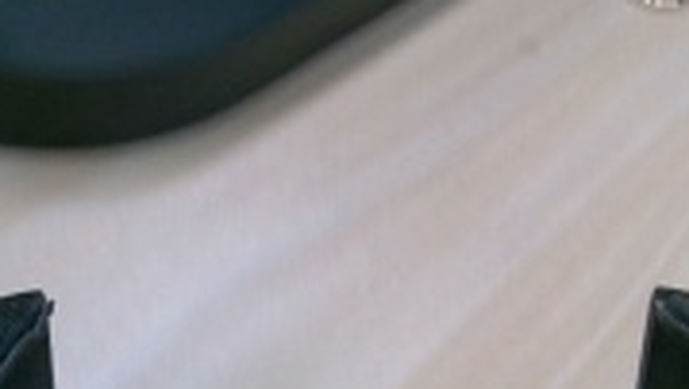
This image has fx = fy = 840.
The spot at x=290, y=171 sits 0.201 meters from the camera.
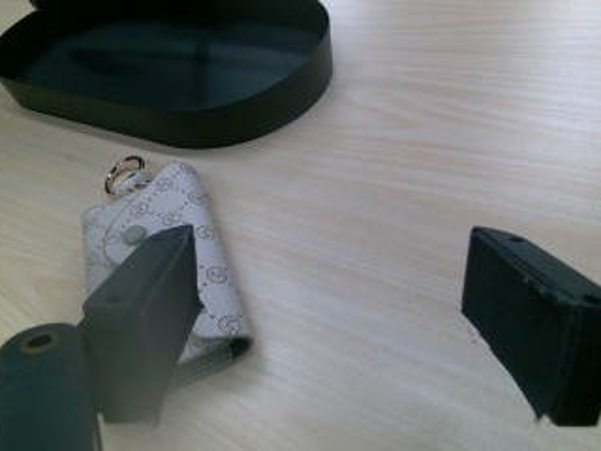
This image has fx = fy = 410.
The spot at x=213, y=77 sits 0.299 meters from the camera.
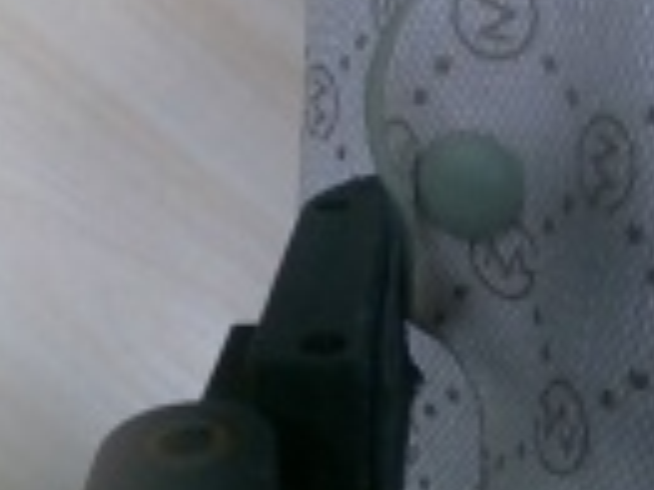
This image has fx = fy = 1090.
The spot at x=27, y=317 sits 0.247 meters from the camera.
